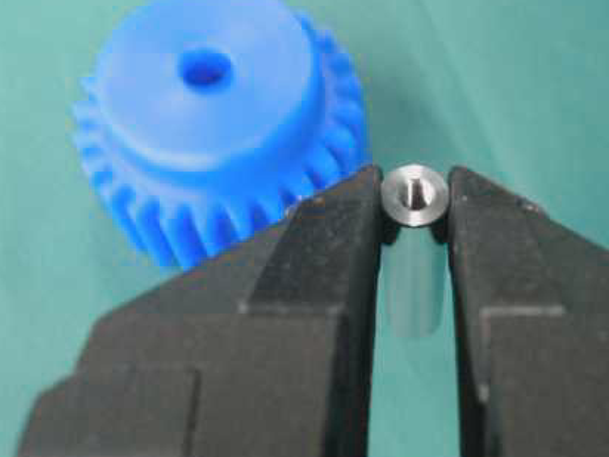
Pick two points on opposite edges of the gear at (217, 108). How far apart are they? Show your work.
Physical size: about 7.8 cm
Edges: (93, 187), (331, 37)
Size in the image = sqrt((331 - 93)^2 + (187 - 37)^2) = 281 px
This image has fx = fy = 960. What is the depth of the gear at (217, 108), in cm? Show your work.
Distance = focal length * physical size / size in the image = 960 * 7.8 / 281 = 26.6 cm
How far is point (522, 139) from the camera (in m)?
0.291
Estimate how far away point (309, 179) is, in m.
0.254
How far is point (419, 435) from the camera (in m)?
0.243
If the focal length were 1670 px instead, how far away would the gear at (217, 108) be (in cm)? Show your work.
Distance = focal length * physical size / size in the image = 1670 * 7.8 / 281 = 46.4 cm
